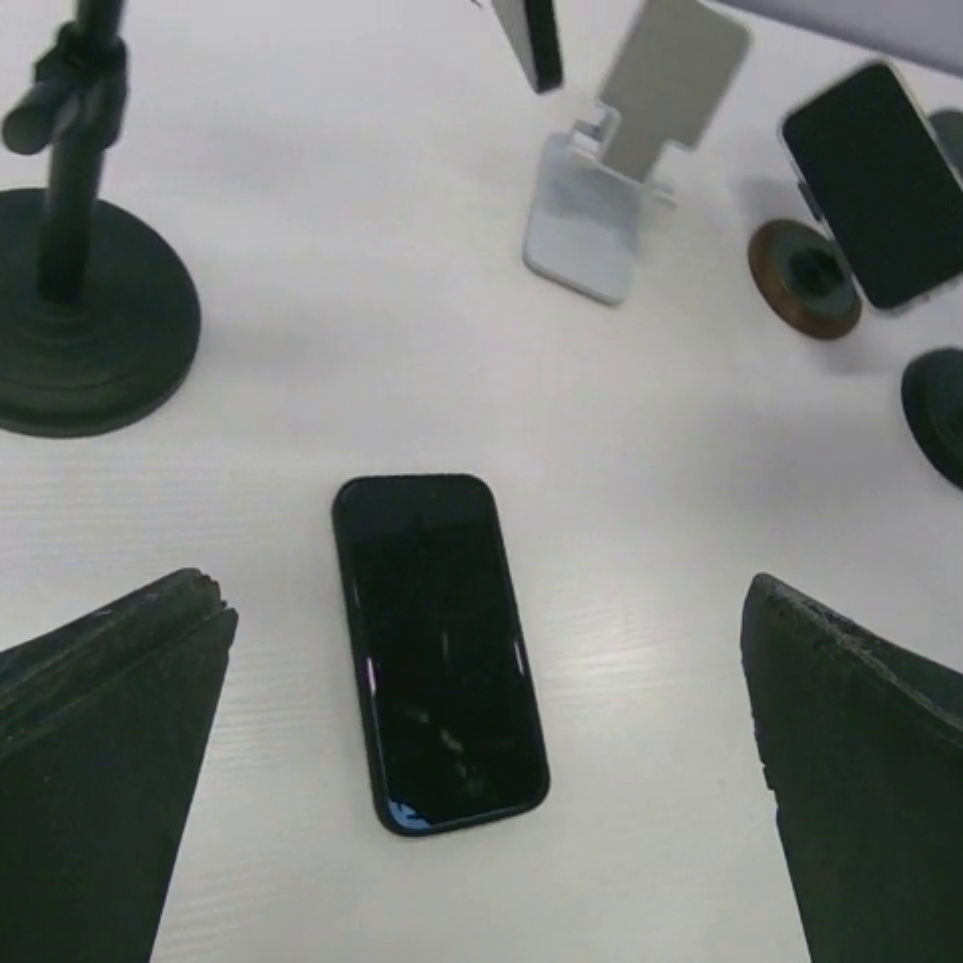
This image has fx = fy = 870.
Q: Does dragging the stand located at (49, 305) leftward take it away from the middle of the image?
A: yes
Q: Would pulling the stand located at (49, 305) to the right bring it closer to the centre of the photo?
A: yes
